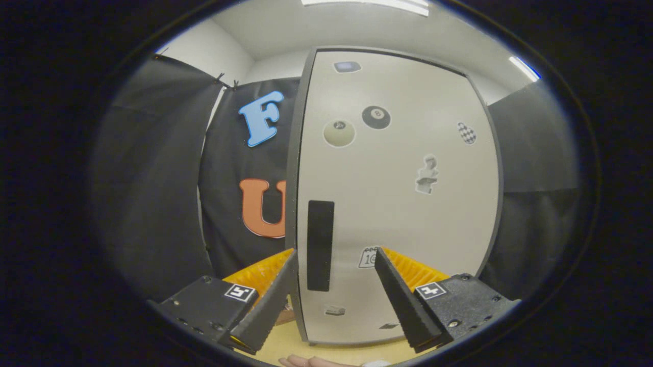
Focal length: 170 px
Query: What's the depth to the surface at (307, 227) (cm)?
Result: Roughly 20.8 cm
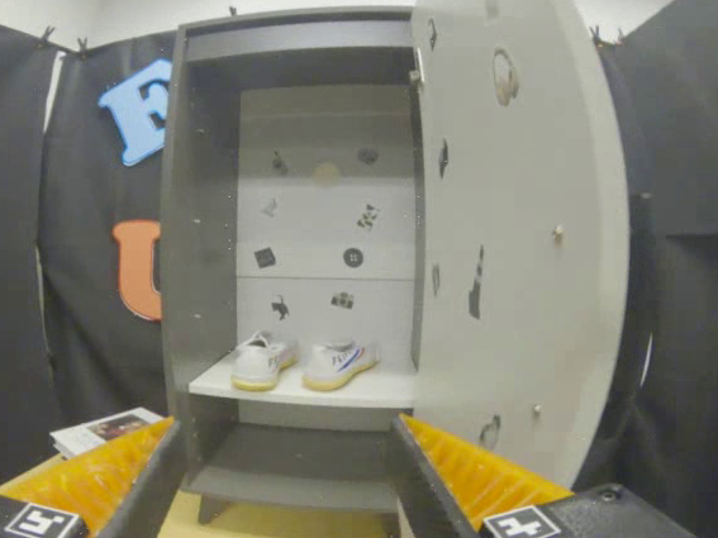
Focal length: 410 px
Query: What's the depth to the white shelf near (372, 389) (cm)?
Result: Roughly 58.7 cm
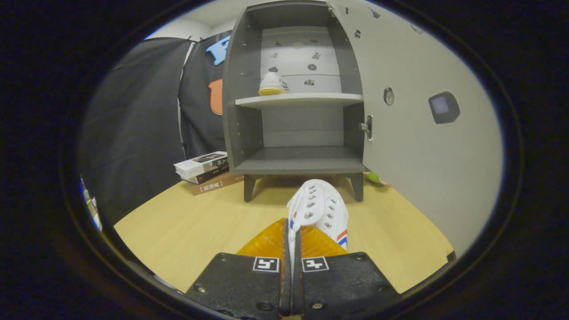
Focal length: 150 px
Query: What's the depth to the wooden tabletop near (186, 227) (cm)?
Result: Roughly 25.4 cm
